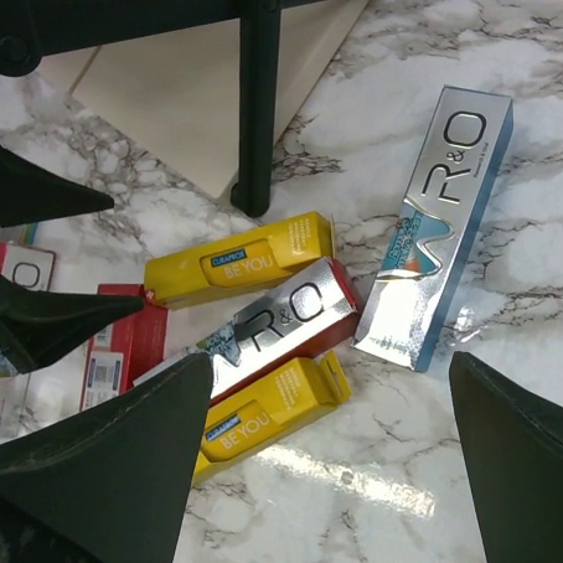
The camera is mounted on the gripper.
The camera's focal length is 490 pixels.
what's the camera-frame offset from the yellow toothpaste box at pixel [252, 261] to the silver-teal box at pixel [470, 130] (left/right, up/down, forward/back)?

15.3 centimeters to the right, then 7.9 centimeters up, then 6.2 centimeters back.

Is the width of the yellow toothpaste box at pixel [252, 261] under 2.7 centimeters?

No.

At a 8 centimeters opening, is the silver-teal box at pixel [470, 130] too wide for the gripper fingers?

No.

